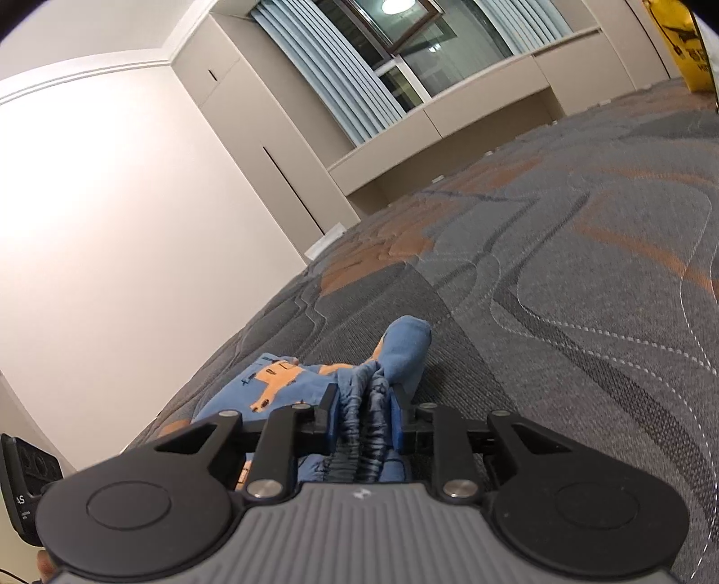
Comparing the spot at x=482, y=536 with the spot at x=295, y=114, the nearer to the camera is the spot at x=482, y=536.
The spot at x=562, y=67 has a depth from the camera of 1.10 metres.
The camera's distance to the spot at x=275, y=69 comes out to 1.81 metres.
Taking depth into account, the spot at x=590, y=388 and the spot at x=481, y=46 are 2.64 metres apart.
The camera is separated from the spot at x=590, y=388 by 0.13 metres.
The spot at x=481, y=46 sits 1.74 metres from the camera.
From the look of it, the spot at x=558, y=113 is 1.32 metres from the camera.
